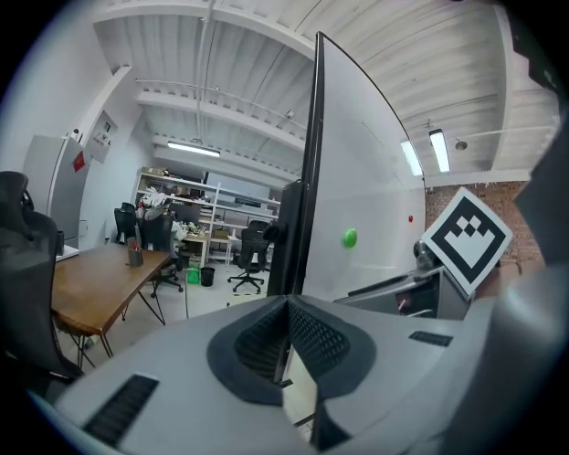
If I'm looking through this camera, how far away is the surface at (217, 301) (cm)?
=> 195.5
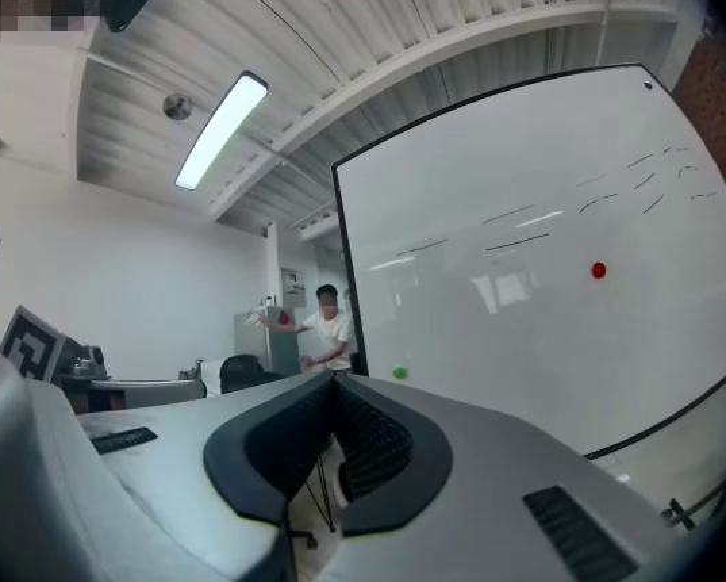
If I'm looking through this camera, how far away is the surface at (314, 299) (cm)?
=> 381.1
